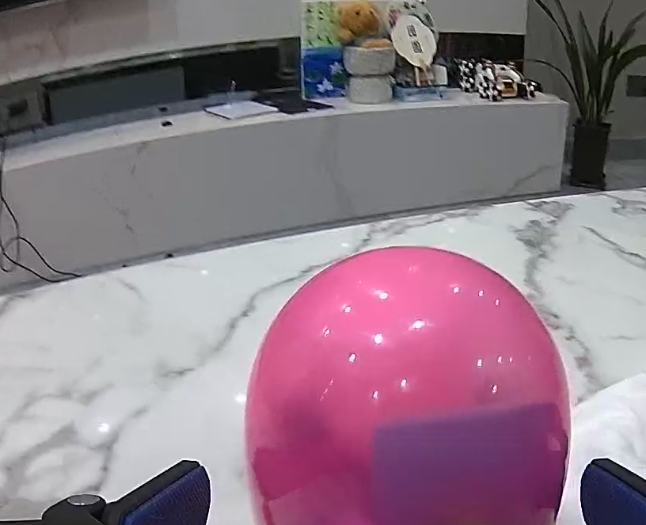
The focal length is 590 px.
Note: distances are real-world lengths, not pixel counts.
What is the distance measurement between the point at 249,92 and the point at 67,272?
73.2 centimetres

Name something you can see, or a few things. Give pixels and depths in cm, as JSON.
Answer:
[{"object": "marble table", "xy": [1, 367], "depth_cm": 37.6}]

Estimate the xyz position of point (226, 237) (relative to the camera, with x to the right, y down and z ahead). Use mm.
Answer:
(-254, -67, 1551)

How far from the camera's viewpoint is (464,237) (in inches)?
20.64

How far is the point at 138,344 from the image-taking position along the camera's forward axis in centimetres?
39.3

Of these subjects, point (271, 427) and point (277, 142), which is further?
point (277, 142)

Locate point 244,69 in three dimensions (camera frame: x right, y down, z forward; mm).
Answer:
(-241, -570, 1676)

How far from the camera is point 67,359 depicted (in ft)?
1.243

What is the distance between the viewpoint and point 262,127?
1.464 m

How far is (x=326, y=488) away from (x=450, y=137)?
1611 mm

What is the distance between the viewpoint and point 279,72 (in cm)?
170.6

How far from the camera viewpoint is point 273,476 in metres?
0.120

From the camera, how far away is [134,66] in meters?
1.568

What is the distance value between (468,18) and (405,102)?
1.412ft

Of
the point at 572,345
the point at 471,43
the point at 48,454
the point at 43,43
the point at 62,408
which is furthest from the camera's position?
the point at 471,43

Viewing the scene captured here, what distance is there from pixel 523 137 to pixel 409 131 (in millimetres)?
382

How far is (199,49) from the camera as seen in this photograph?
160.5cm
